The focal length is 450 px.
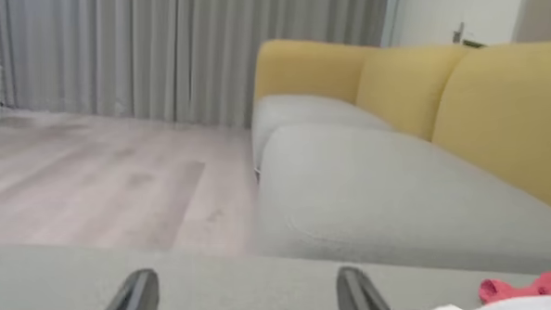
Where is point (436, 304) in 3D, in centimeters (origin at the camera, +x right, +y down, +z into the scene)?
(13.8, 12.7, 37.9)

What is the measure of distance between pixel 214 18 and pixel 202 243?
2619 millimetres

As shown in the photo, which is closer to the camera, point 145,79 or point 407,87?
point 407,87

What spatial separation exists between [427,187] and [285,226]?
0.30 metres

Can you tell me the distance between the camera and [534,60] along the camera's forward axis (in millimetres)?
1240

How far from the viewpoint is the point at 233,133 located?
348.3 centimetres

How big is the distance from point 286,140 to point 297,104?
3.237ft

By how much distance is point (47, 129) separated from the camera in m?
2.90

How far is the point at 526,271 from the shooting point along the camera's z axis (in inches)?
25.83

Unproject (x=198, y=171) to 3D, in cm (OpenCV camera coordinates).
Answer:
(-38.3, 8.1, 225.8)

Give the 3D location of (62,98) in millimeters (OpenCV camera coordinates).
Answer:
(-1710, -452, 3682)

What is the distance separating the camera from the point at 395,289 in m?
0.41

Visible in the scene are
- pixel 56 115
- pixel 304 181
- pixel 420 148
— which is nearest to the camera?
pixel 304 181

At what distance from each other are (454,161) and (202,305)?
100.1 cm

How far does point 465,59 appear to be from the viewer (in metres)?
1.66

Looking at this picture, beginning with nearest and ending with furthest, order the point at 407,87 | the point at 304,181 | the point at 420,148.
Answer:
1. the point at 304,181
2. the point at 420,148
3. the point at 407,87

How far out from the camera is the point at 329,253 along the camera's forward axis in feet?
2.12

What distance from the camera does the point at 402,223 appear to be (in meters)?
0.70

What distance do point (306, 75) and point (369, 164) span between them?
2.00 meters

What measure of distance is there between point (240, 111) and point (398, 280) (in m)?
3.42

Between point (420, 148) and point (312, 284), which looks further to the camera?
point (420, 148)

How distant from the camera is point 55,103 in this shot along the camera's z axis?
12.070 ft

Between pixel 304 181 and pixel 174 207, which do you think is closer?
pixel 304 181
